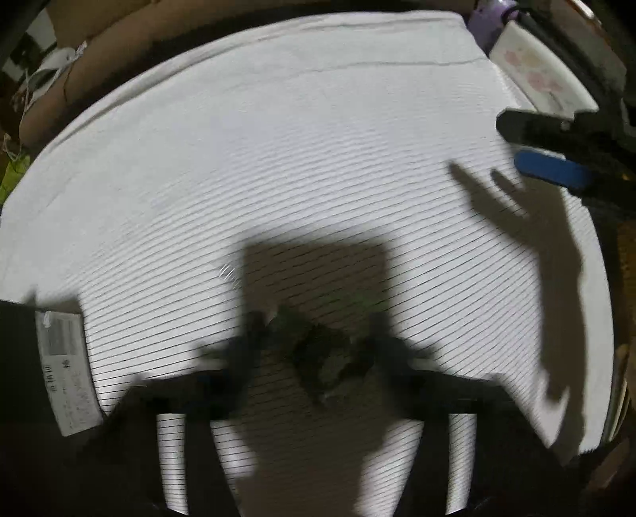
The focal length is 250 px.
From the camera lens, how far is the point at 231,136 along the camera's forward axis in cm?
13.1

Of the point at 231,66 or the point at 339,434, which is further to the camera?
the point at 231,66

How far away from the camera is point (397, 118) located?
13.7 centimetres

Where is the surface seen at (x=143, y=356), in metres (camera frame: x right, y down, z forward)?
(-0.094, 0.054, 0.103)

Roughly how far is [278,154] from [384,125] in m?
0.069

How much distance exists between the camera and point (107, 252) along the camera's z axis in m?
0.115

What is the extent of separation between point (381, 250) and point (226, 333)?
0.085 m

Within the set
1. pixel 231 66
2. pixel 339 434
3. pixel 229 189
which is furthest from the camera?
pixel 231 66

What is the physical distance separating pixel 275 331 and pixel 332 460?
0.076m

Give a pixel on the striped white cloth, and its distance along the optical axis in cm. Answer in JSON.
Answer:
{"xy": [278, 159], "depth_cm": 12.7}

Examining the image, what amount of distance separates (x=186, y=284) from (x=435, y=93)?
218 millimetres

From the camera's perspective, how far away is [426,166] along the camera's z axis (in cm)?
12.7

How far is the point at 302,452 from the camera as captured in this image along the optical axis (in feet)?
0.313

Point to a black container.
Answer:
(24,378)

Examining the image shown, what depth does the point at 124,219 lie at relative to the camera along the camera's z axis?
0.391 ft

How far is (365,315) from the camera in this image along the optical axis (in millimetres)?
112

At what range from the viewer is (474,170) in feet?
0.426

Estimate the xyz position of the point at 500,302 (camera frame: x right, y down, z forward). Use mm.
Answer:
(108, 26, 112)

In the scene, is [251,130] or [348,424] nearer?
[348,424]
